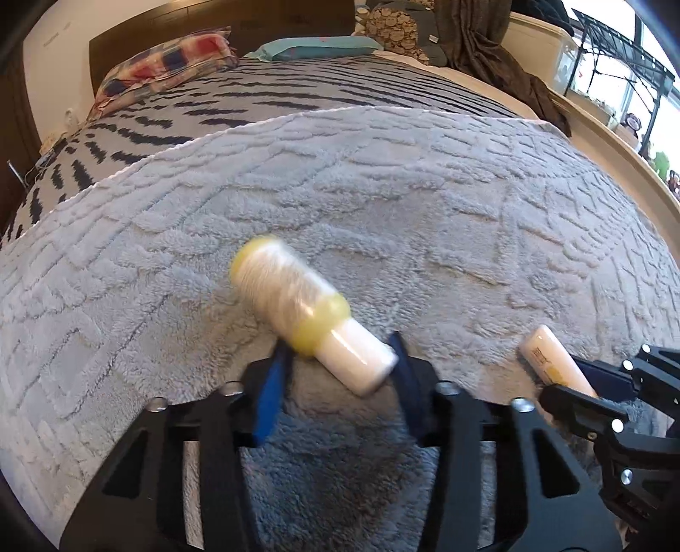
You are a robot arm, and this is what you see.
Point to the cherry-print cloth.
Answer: cherry-print cloth not visible
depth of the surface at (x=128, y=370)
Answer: approx. 101 mm
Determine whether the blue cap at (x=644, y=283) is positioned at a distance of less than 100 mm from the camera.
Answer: blue cap not visible
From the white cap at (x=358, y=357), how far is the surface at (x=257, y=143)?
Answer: approx. 234 mm
